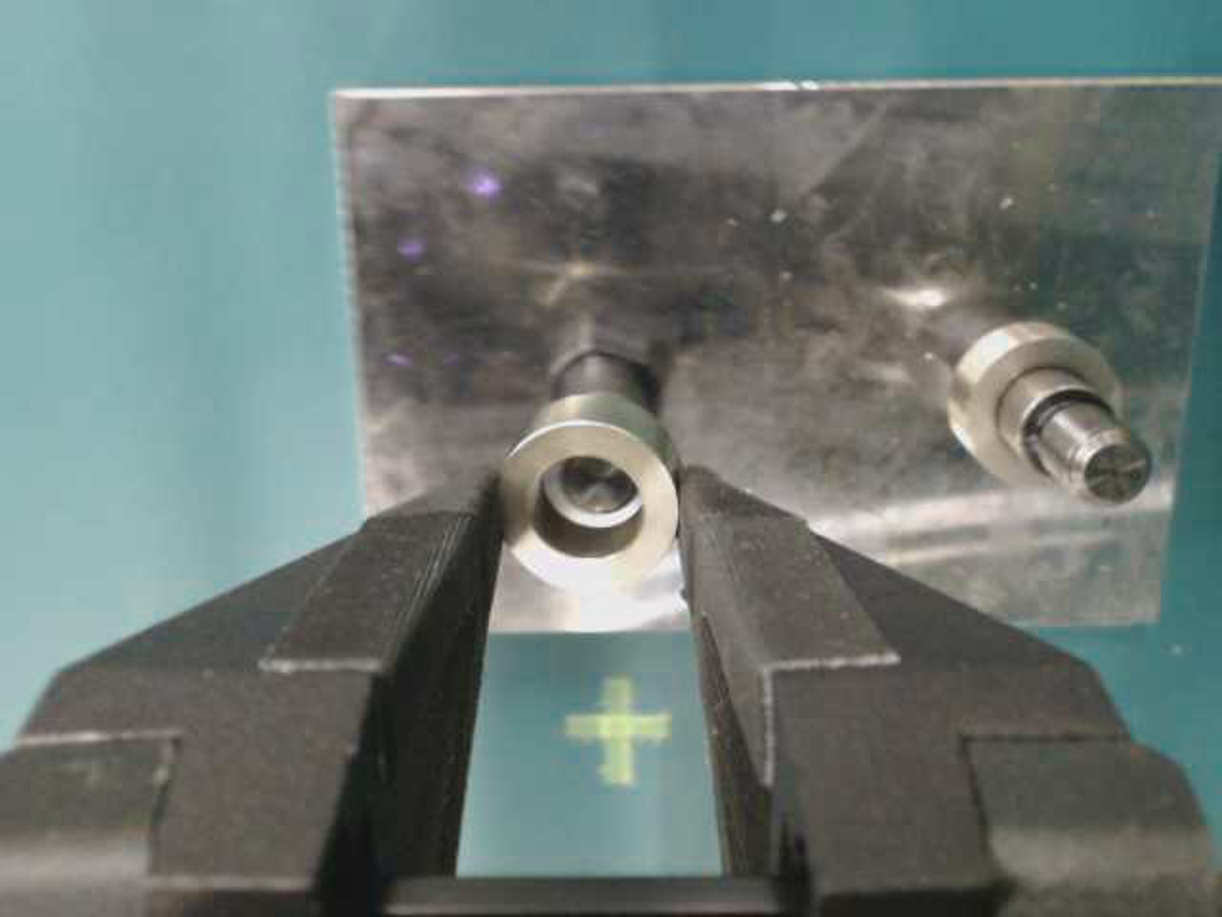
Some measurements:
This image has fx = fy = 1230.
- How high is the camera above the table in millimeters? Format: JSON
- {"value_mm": 235}
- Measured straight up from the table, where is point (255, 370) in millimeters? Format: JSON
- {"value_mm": 0}
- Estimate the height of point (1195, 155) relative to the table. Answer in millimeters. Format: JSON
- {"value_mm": 24}
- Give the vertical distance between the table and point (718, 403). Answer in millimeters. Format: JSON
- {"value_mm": 24}
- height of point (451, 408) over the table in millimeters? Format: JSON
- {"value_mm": 25}
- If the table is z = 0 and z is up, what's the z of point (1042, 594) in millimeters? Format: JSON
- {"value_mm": 25}
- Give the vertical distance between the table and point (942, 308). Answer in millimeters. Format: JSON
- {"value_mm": 24}
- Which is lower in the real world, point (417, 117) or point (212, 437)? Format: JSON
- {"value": "point (212, 437)"}
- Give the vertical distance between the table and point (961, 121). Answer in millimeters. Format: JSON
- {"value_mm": 24}
